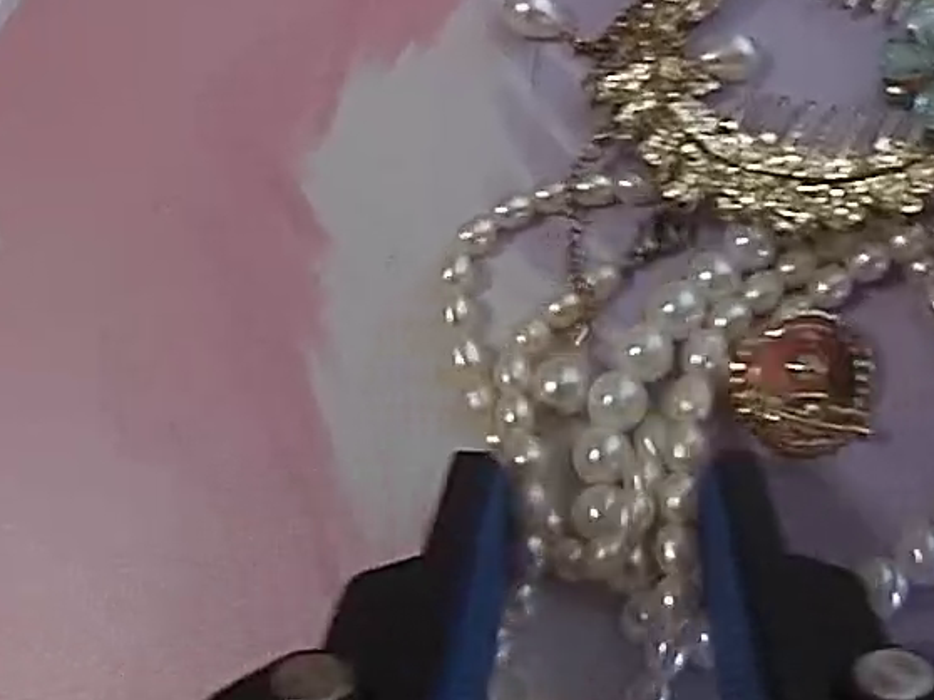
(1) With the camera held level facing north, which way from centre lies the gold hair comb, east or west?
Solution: East
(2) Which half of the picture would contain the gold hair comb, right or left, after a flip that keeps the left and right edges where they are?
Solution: Right
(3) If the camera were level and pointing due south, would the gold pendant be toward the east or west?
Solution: West
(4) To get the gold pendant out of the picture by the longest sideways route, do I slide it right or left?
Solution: Left
